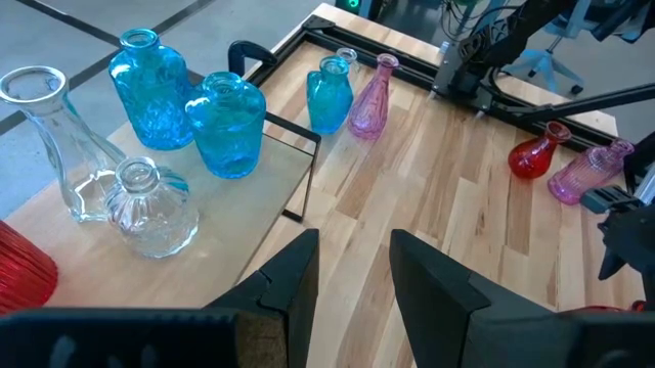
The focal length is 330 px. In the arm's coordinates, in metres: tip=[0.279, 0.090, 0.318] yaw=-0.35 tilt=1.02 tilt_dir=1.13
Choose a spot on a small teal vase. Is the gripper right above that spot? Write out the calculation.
Small teal vase: pixel (330, 94)
Where the gripper would land: below the picture
Error right in the picture ≈ 0.021 m
Error up in the picture ≈ 0.382 m
Picture right, in the arm's axes = (cos(yaw), sin(yaw)) = (cos(-0.35), sin(-0.35)) = (0.939, -0.343)
Picture up, in the arm's axes = (-sin(yaw), cos(yaw)) = (0.343, 0.939)
Move = error right × picture right + error up × picture up = 0.021 × (0.939, -0.343) + 0.382 × (0.343, 0.939) = (0.151, 0.351) m
Goal = tip + move = (0.279, 0.090) + (0.151, 0.351) = (0.430, 0.441) m
Length of the move = √(0.151² + 0.351²) = 0.382 m
Lined up (within 0.02 m)? 0.382 ≥ 0.02, so no
